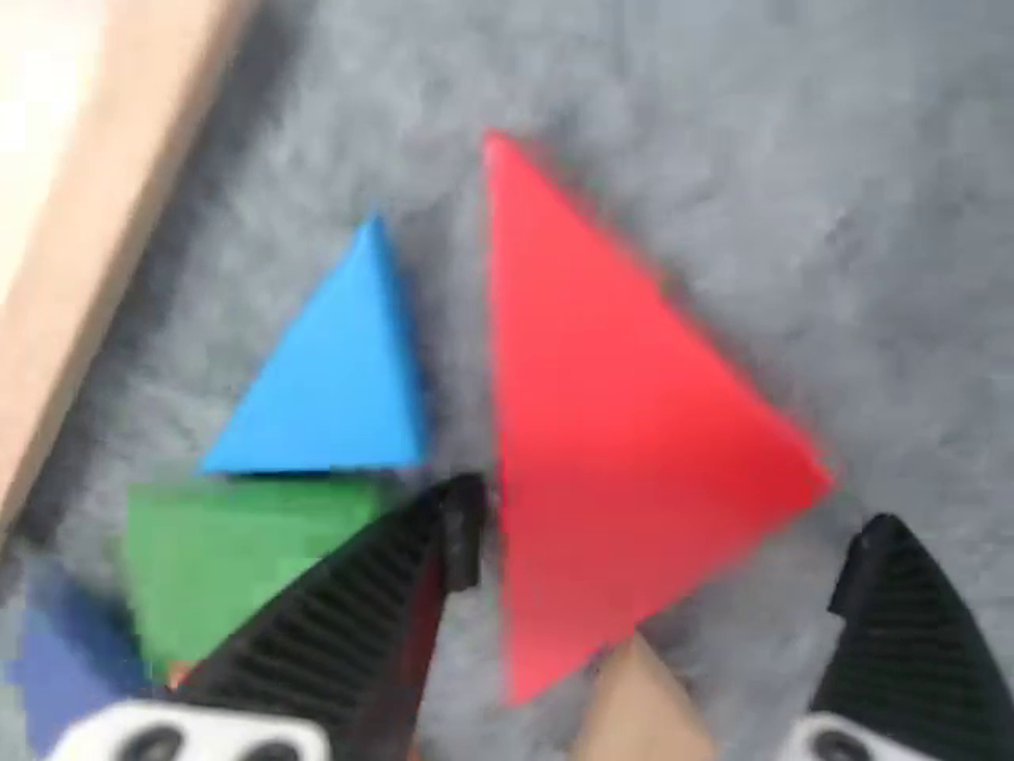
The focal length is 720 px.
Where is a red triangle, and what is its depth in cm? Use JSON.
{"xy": [618, 430], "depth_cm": 10.1}
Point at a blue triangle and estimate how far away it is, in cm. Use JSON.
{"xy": [325, 405], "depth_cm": 9.8}
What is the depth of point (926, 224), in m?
0.10
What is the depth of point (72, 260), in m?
0.09
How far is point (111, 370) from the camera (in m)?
0.11
